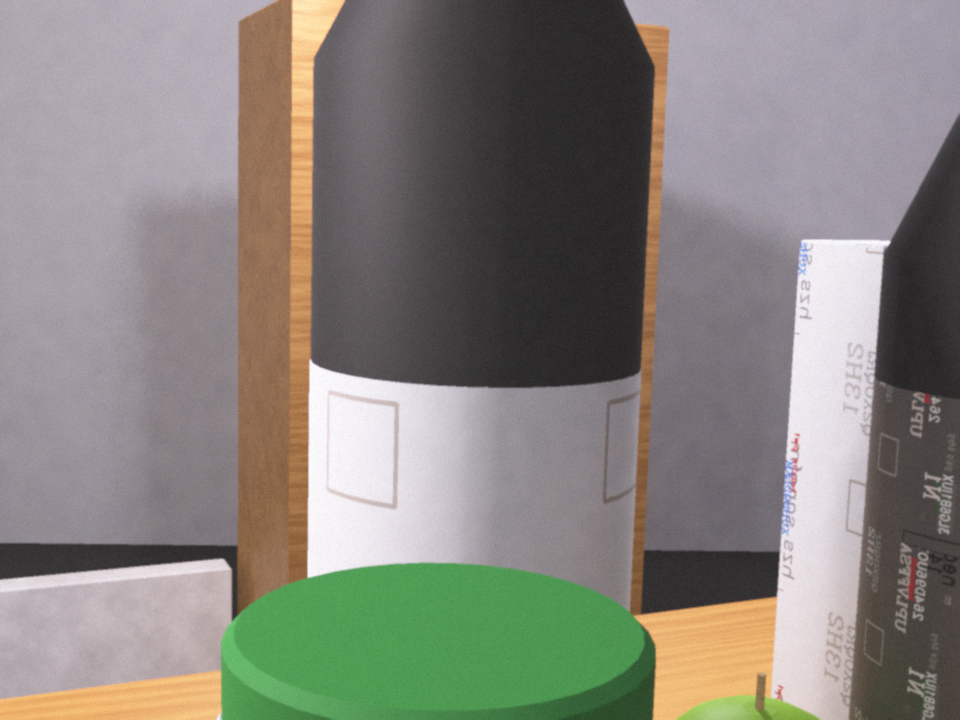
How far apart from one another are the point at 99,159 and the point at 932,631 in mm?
3018

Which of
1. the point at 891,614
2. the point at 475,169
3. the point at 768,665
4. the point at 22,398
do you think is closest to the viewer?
the point at 475,169

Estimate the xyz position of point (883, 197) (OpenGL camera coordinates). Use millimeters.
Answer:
(1072, 432, -3209)

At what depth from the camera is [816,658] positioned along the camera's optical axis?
1.465 feet

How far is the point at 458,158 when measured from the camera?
0.898 feet

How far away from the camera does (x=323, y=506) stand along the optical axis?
306mm

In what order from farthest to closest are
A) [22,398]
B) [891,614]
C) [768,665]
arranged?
[22,398] > [768,665] > [891,614]

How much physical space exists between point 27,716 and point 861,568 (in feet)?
1.01

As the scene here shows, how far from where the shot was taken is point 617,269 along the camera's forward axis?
292mm

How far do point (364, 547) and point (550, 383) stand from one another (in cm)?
6.1

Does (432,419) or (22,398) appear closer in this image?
(432,419)

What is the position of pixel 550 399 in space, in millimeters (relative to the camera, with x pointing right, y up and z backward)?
(17, -9, -285)

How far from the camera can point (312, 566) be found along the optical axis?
1.038 ft

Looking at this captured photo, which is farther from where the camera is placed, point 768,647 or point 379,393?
point 768,647

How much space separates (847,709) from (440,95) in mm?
282

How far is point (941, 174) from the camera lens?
0.33 metres

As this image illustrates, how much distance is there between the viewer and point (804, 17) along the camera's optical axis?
3132 mm

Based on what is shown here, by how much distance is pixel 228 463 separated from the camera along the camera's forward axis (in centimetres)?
320.9

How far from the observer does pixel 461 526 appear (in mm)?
285

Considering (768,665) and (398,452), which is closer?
(398,452)

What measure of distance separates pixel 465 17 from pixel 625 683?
0.515ft

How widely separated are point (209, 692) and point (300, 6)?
4.451 feet

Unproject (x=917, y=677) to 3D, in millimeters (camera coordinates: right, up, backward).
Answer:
(121, -88, -334)
